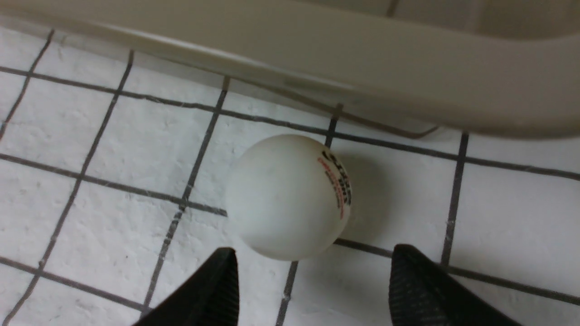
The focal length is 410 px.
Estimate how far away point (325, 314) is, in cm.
13.6
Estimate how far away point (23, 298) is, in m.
0.154
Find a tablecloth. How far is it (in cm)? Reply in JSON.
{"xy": [136, 136], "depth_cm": 17.0}
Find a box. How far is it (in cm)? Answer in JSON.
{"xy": [362, 90], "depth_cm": 6.2}
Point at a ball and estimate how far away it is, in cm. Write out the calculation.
Location: (287, 197)
Endpoints: (244, 152), (332, 243)
Size in the image = sqrt((332 - 244)^2 + (243 - 152)^2) = 127 px
Actual size: about 3.8 cm
Depth = focal length * actual size / size in the image = 410 * 3.8 / 127 = 12.3 cm
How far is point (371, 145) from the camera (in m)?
0.153
